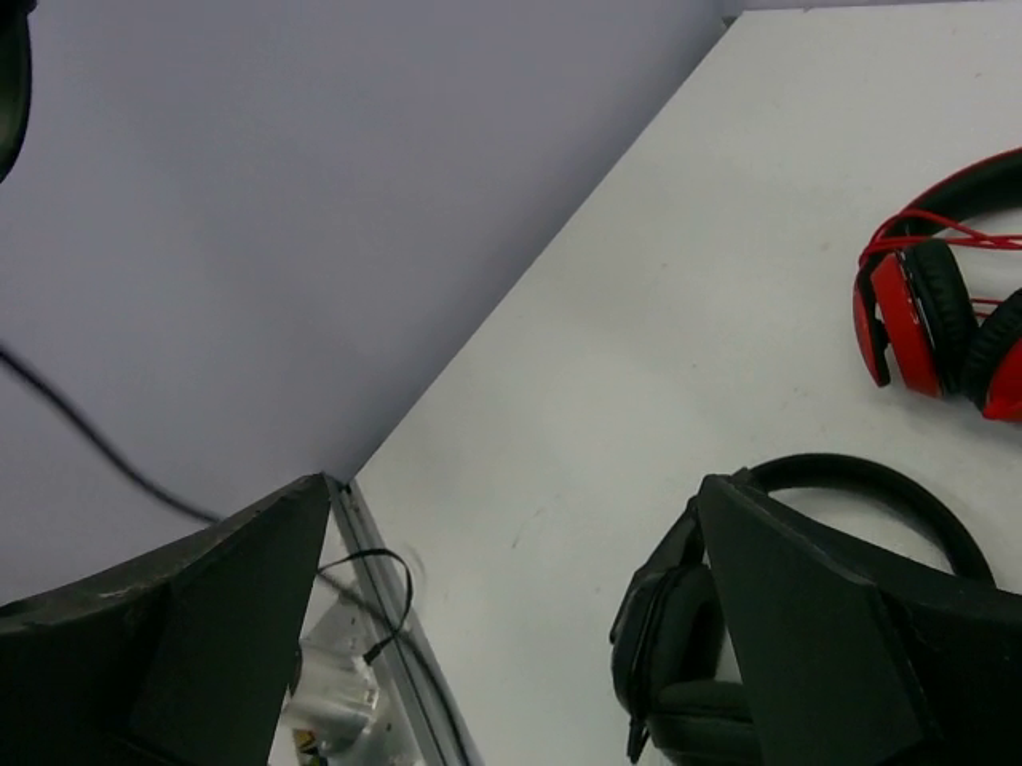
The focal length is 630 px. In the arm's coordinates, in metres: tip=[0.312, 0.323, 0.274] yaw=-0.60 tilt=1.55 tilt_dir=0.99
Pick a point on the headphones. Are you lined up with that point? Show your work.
Headphones: pixel (949, 355)
Spot straight below the gripper: (856, 709)
Offset right in the image ~ 0.110 m
Offset up in the image ~ 0.138 m
Image right, in the arm's axes = (cos(yaw), sin(yaw)) = (cos(-0.60), sin(-0.60)) = (0.825, -0.565)
Image up, in the arm's axes = (-sin(yaw), cos(yaw)) = (0.565, 0.825)
Move = offset right * image right + offset up * image up = 0.110 * (0.825, -0.565) + 0.138 * (0.565, 0.825) = (0.169, 0.052) m
New position = tip + move = (0.312, 0.323) + (0.169, 0.052) = (0.481, 0.375) m
Length of the move = sqrt(0.169**2 + 0.052**2) = 0.177 m
Lined up (within 0.02 m)? 0.177 >= 0.02, so no
